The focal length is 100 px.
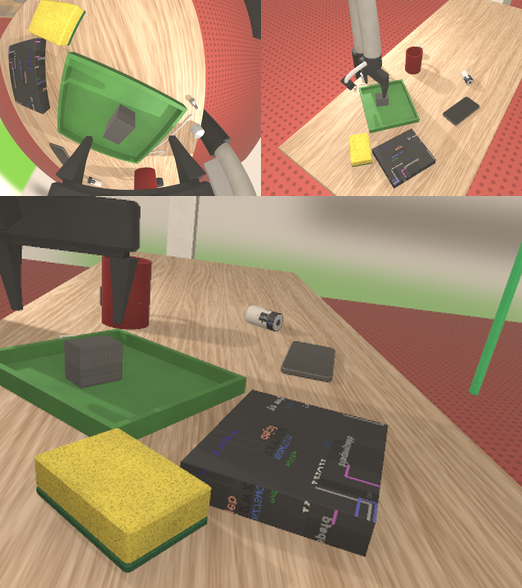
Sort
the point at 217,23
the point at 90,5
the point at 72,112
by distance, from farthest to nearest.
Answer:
the point at 217,23 → the point at 72,112 → the point at 90,5

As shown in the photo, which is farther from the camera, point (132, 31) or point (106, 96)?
point (106, 96)

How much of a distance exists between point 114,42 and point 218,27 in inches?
44.56

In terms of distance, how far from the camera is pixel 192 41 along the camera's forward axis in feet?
0.43

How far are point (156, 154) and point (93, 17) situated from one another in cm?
32.7

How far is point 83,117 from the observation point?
7.67 inches

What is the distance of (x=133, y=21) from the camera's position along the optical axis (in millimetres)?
125

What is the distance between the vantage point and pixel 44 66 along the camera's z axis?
0.15m

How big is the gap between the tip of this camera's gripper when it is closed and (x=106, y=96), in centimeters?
8.6

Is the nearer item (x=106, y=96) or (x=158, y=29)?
(x=158, y=29)

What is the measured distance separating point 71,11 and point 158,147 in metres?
0.32

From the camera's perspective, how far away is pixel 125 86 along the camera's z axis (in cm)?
16.5

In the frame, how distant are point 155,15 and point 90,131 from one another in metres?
0.25

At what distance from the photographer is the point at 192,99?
16.5 centimetres

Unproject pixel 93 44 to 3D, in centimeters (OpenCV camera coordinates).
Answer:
(-5.8, -8.3, 14.1)

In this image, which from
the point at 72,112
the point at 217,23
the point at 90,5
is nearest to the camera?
the point at 90,5

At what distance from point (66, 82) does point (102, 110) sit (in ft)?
0.27

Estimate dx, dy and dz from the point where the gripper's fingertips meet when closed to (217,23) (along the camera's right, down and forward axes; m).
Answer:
(0.831, -0.761, 0.430)

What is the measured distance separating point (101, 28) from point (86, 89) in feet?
0.34

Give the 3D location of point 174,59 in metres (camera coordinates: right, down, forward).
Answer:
(0.069, -0.061, 0.146)

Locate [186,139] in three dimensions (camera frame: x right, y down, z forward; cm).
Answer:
(13.8, 10.3, 21.7)

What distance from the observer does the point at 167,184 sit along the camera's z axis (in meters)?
0.36

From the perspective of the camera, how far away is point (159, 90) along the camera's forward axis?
168mm

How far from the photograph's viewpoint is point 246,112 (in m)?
0.93

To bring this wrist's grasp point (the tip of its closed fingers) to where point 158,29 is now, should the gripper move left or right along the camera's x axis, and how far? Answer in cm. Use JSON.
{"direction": "right", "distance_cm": 4.2}
